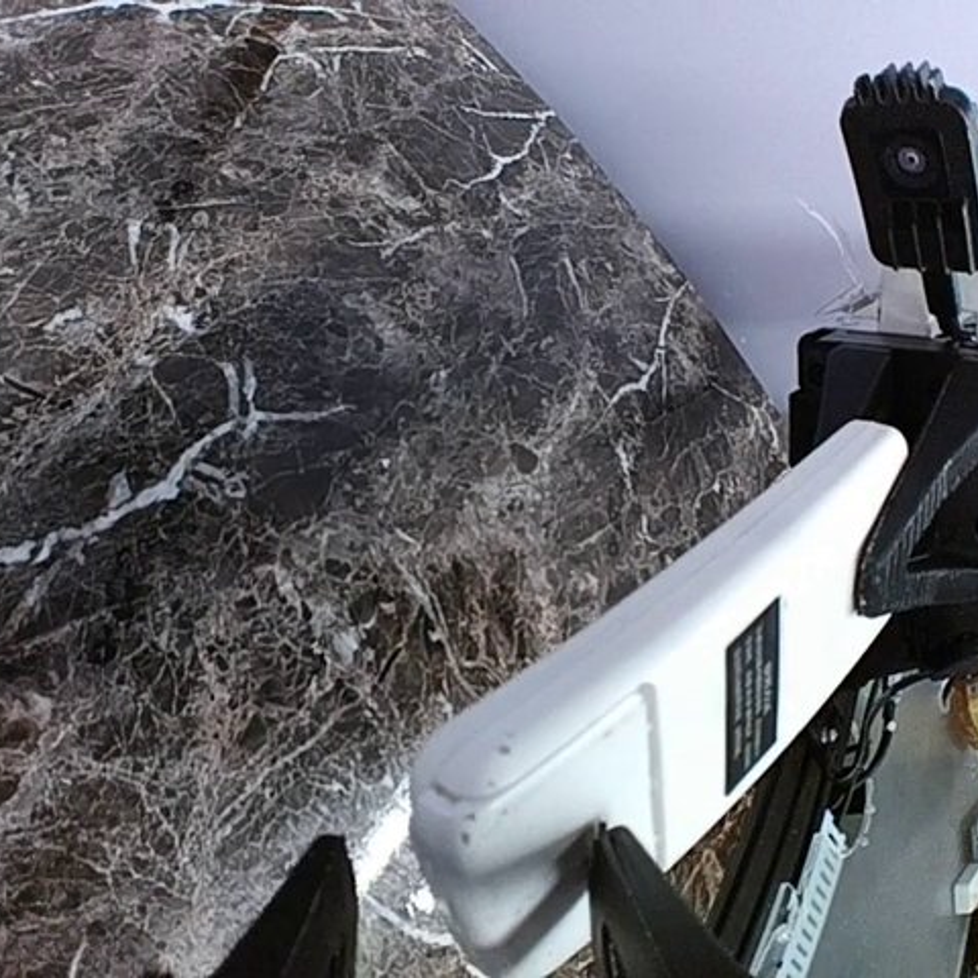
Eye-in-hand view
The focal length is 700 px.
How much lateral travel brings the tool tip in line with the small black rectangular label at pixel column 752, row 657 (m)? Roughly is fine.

0.05 m right

